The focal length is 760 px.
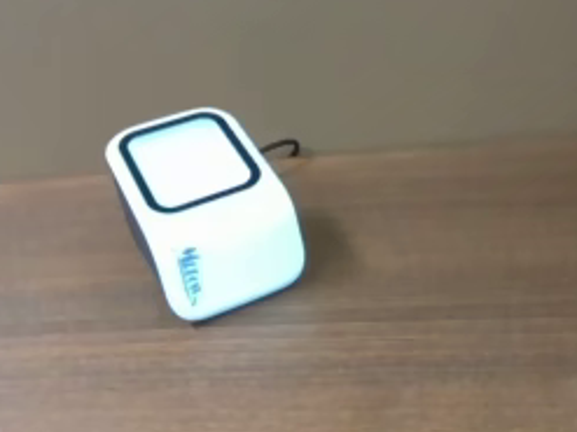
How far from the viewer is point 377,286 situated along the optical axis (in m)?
0.460

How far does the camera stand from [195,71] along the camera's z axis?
622 mm

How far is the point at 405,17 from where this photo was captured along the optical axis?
1.888 ft

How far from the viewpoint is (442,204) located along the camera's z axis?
53.6 cm

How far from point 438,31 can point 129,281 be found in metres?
0.296

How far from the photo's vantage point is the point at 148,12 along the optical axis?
602 mm

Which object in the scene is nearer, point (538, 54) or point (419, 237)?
point (419, 237)

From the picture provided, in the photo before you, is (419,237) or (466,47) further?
(466,47)

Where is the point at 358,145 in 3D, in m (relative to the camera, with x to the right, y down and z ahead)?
(0.060, -0.060, 0.637)

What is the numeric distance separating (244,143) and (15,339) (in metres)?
0.184

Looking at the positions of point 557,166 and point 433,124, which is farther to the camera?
point 433,124

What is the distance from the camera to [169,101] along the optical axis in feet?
2.097

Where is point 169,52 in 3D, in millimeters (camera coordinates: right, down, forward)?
(-96, -134, 617)

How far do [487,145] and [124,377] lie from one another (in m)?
0.346

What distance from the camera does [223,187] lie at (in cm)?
46.0

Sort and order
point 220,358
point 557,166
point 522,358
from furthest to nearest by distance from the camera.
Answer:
point 557,166
point 220,358
point 522,358

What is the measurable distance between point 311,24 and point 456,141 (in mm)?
154

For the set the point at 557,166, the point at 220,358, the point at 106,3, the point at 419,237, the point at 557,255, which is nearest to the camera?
the point at 220,358

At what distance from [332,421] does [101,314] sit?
7.25 inches

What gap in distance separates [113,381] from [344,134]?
0.301 m

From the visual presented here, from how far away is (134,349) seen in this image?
0.445m

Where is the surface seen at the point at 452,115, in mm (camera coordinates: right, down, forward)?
(135, -83, 612)

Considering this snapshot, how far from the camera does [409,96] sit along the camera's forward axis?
608 millimetres
